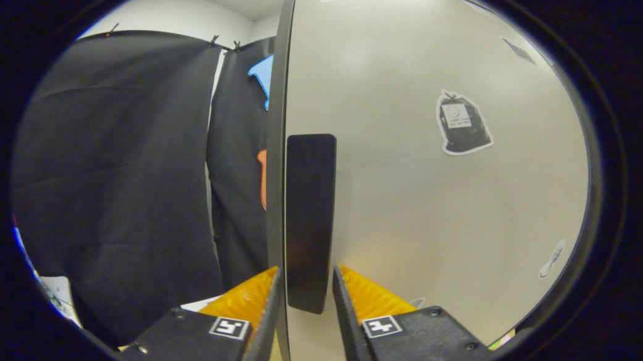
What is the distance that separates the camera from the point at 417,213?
117 mm

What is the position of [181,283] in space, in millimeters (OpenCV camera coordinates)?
(-402, 339, 391)

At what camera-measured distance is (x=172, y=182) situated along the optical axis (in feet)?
1.34

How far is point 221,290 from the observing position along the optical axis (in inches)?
17.98

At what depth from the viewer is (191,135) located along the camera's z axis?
1.402 feet

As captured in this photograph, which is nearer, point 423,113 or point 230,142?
point 423,113

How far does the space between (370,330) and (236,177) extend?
46.6 centimetres

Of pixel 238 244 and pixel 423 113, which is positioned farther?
pixel 238 244

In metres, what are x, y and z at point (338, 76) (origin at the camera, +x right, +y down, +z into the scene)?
(0.015, -0.092, 0.135)

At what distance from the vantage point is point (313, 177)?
12.8cm

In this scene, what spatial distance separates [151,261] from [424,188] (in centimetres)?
62.2

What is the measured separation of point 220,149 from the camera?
0.45 meters

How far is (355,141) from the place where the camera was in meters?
0.13

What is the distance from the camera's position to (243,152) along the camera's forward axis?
0.46 metres

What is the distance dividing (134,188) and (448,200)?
1.861ft

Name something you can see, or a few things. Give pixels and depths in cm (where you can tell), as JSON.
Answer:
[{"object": "pale cabinet door", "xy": [432, 200], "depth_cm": 11.4}, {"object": "dark bag-shaped sticker", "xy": [462, 123]}]

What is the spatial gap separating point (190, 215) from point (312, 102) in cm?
47.1
